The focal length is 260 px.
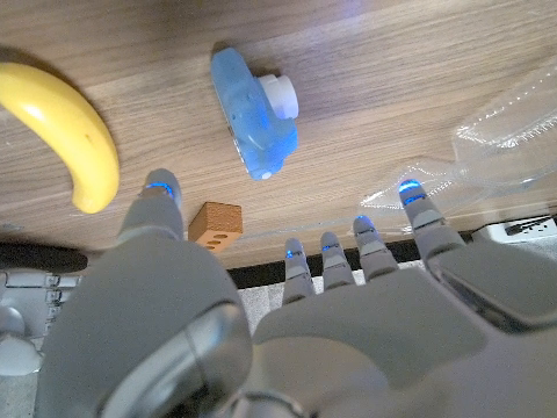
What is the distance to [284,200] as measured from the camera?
37.5 cm

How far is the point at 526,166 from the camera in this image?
1.172 feet

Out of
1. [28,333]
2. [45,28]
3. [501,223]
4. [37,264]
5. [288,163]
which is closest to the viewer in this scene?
[45,28]

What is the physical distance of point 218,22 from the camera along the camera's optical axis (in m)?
0.15

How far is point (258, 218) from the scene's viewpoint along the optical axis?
42.6 centimetres

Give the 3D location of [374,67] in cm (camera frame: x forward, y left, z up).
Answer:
(19.7, -7.0, 9.5)

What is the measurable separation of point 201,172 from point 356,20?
0.19 meters

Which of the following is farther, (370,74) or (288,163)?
(288,163)

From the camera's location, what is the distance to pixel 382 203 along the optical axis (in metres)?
0.41

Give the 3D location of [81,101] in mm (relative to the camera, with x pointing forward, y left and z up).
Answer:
(173, 134, 67)

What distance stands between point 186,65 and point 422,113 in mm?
210

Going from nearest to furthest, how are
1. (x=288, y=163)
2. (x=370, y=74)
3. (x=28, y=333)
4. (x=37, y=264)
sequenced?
(x=370, y=74), (x=288, y=163), (x=28, y=333), (x=37, y=264)

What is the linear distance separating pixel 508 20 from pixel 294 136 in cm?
15.7

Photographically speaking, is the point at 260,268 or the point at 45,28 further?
the point at 260,268

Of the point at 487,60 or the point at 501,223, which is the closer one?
the point at 487,60

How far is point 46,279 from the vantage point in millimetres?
358

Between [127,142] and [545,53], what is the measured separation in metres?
0.34

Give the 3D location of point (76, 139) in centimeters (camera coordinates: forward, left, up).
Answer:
(17.4, 14.0, 4.4)

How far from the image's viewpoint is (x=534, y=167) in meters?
0.36

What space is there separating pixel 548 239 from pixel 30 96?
2.971ft

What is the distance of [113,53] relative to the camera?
6.33 inches

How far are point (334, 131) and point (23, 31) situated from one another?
228mm

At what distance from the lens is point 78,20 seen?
0.14m
